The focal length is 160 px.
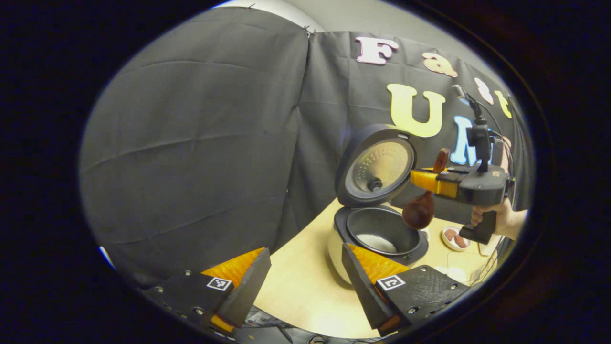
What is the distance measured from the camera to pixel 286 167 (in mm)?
883

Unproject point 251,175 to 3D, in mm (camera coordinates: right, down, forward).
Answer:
(-277, -5, 711)

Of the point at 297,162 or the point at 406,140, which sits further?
the point at 297,162

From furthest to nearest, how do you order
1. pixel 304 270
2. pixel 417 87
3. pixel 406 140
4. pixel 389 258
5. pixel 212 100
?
pixel 417 87 > pixel 212 100 > pixel 304 270 > pixel 406 140 > pixel 389 258

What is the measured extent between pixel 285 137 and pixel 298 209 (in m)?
0.573

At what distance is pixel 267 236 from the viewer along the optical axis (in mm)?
874

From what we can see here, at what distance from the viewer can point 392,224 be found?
39.6 cm

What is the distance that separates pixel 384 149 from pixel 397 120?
1.710ft

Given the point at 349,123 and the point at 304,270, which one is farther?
the point at 349,123

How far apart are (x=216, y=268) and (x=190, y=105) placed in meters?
0.618

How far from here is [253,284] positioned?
0.263 ft

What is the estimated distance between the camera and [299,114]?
862 millimetres

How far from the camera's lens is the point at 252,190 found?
0.735 metres

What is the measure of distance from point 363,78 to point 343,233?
36.04 inches

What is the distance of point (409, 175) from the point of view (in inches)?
15.20

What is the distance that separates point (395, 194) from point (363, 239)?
194mm

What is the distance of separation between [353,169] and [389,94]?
66.9cm

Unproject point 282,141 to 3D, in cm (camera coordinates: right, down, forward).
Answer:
(-13.9, -21.9, 81.8)

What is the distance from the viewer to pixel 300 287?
0.288m

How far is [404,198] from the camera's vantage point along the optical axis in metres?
0.742

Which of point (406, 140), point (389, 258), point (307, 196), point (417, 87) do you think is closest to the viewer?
point (389, 258)

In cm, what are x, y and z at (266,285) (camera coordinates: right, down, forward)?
(-10.6, 31.6, 28.0)

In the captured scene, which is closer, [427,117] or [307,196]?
[427,117]
